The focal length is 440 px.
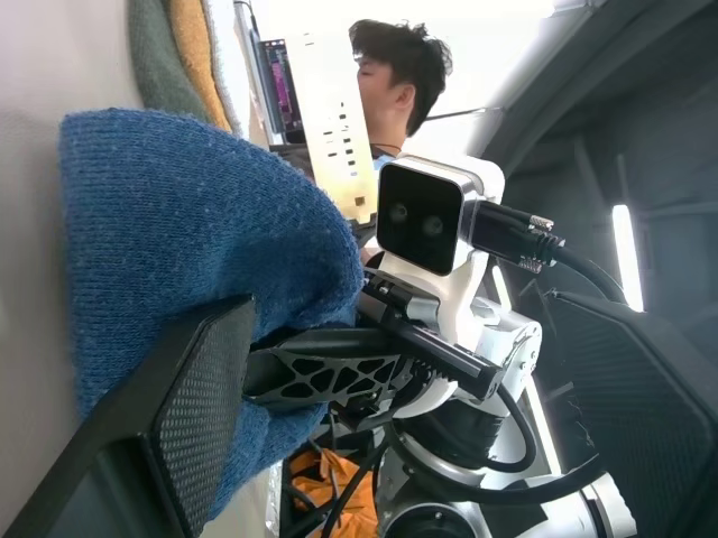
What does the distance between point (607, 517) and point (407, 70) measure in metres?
0.863

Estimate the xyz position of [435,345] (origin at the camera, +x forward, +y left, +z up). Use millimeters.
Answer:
(152, -25, -27)

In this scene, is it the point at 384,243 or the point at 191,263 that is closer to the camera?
the point at 191,263

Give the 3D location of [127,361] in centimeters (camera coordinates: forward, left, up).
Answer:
(8.4, 4.6, -1.8)

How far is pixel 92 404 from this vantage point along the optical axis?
0.082 metres

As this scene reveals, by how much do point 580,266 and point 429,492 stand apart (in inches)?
7.35

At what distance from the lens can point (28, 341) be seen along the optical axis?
0.074 metres

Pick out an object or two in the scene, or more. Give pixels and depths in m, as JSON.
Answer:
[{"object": "person", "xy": [393, 67], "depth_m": 0.906}]

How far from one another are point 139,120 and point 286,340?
0.066m

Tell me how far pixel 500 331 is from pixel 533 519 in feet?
0.463

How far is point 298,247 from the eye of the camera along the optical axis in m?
0.108

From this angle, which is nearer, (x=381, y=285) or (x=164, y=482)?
(x=164, y=482)

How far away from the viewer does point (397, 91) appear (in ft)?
3.021

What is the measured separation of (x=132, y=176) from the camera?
7.8 centimetres

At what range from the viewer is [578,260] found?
0.501 ft

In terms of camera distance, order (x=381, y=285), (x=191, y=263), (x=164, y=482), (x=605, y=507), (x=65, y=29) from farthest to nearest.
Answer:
(x=605, y=507) > (x=381, y=285) > (x=65, y=29) > (x=191, y=263) > (x=164, y=482)

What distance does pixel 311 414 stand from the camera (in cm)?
13.5

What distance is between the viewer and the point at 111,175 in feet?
0.252
